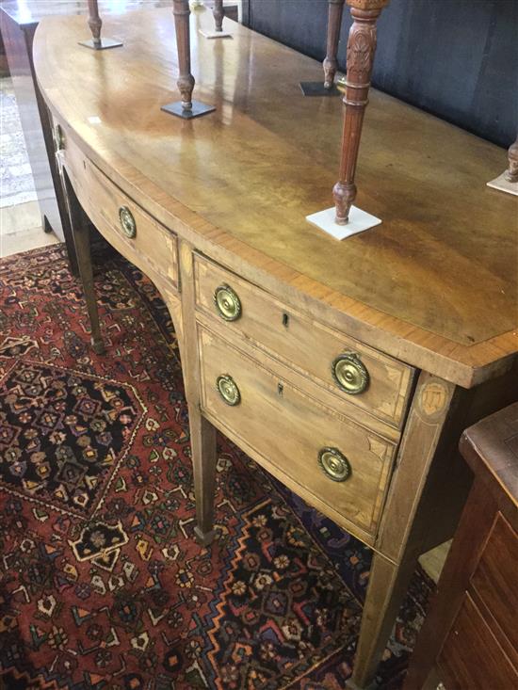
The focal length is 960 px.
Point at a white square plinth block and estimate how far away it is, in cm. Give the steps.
Location: (343, 230)
Endpoints: (306, 219), (380, 222)
Apparent span = sqrt((380 - 306)**2 + (222 - 219)**2) = 74 px
True span ~ 12.5 cm
Distance from the camera = focal length * true span / apparent span = 960 * 12.5 / 74 = 162.2 cm
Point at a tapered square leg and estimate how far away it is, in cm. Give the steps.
Location: (83, 262)
Endpoints: (62, 169), (100, 354)
Apparent span = sqrt((100 - 62)**2 + (354 - 169)**2) = 189 px
True span ~ 52.2 cm
Distance from the camera = focal length * true span / apparent span = 960 * 52.2 / 189 = 265.1 cm
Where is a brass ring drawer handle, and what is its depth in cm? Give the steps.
Location: (350, 374)
Endpoints: (338, 355), (362, 392)
Apparent span = sqrt((362 - 338)**2 + (392 - 355)**2) = 44 px
True span ~ 6.9 cm
Distance from the camera = focal length * true span / apparent span = 960 * 6.9 / 44 = 150.5 cm
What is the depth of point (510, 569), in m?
1.39
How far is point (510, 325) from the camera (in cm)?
142.4
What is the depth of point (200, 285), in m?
1.73
